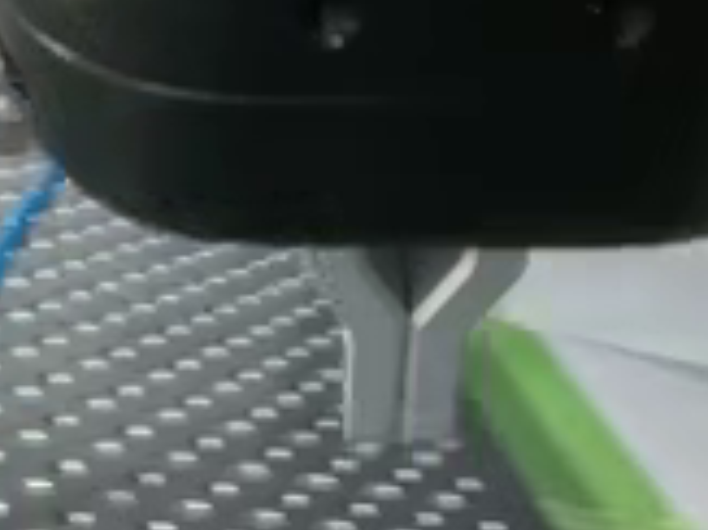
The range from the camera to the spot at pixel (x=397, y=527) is 350 mm.
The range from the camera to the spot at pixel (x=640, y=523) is 399 mm.
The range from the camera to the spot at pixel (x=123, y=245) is 447 mm.
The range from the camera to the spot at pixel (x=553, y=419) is 443 mm.
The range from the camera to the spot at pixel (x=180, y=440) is 350 mm.
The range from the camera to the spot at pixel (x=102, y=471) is 325 mm.
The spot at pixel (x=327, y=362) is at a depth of 423 mm.
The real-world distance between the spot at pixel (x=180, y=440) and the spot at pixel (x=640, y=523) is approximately 145 mm.
